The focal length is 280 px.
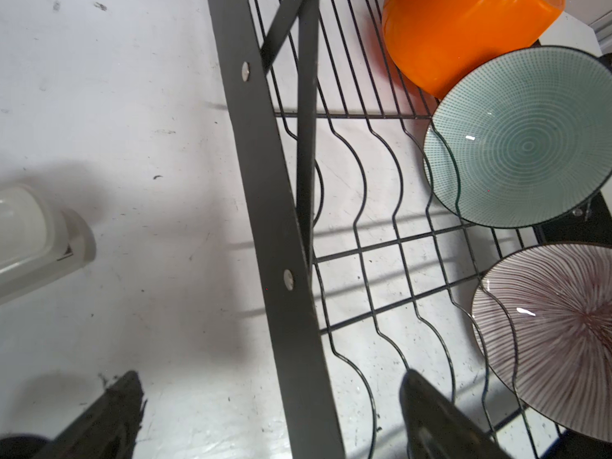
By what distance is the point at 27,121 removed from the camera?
5.01 inches

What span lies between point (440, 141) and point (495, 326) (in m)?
0.144

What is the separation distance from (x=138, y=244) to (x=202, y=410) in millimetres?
90

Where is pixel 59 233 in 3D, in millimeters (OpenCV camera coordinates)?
(-96, 2, 96)

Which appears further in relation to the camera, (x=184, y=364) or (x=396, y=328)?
(x=396, y=328)

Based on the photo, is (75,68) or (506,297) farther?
(506,297)

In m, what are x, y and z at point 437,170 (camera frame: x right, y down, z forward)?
(0.108, -0.047, 0.250)

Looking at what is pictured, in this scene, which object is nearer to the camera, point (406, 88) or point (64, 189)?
point (64, 189)

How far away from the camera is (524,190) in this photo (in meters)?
0.223

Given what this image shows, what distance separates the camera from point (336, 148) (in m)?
0.217

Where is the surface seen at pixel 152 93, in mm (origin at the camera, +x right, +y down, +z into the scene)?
(-97, -80, 162)

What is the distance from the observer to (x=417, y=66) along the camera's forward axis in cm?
23.7

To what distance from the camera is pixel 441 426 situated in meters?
0.079

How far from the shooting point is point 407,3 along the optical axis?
22.9cm

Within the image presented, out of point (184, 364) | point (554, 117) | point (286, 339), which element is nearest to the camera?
point (286, 339)

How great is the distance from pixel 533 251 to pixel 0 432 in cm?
31.7

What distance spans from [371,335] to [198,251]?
12.6 centimetres

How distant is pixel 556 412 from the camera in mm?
217

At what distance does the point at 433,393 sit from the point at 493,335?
18.7cm

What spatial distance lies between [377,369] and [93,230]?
7.51 inches

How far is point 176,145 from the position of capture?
0.536ft

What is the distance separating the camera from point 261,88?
11.5 cm

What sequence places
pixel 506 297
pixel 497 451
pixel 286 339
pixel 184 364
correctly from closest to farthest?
pixel 497 451 < pixel 286 339 < pixel 184 364 < pixel 506 297
